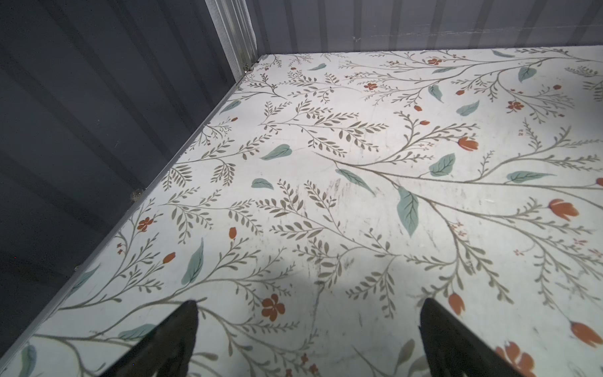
Need depth of point 424,188 from the camera. (Unit: inches) Leave out the unit.
6.8
Need depth of point 205,92 from the camera. (Unit: inches) Leave out the unit.
14.8
Need depth of point 279,35 from the camera. (Unit: inches) Leave out the unit.
15.7
Need depth of point 538,263 from the camera. (Unit: inches) Leave out the unit.
5.1
